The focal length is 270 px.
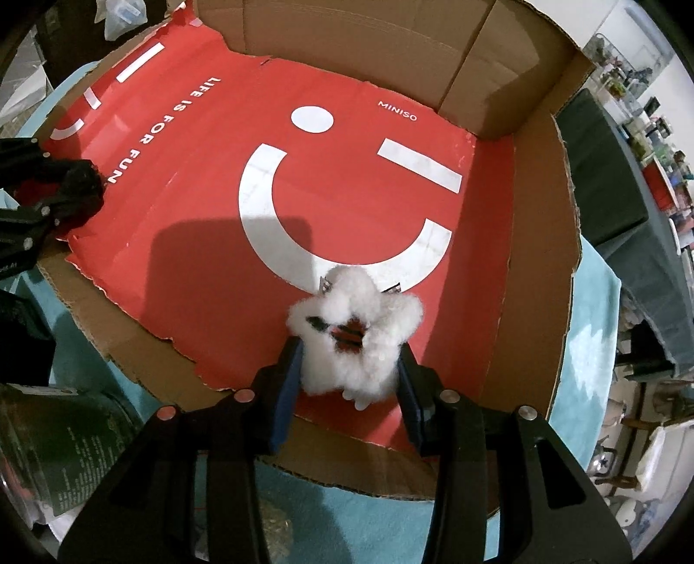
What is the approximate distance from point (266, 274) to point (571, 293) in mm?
139

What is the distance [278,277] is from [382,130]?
0.134m

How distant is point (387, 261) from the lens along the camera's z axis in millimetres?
146

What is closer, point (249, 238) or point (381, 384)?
point (381, 384)

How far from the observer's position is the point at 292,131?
164 mm

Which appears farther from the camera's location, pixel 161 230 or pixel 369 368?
pixel 161 230

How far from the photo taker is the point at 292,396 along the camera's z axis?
0.281 feet

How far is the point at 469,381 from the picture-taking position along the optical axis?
0.110 meters

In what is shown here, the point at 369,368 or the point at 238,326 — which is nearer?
the point at 369,368

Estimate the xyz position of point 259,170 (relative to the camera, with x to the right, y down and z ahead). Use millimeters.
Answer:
(-52, -65, 149)

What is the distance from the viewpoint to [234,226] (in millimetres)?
137

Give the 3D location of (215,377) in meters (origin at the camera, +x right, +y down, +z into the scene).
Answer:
(-0.059, 0.046, 0.107)

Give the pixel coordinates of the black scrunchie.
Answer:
(85,186)

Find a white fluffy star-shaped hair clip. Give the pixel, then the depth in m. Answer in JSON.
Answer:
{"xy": [354, 342], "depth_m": 0.114}

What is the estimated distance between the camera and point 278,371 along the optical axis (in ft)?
0.284

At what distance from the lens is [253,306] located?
0.126 m

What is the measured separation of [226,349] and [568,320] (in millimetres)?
147

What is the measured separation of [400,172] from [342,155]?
4.0cm

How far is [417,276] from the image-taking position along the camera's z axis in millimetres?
147
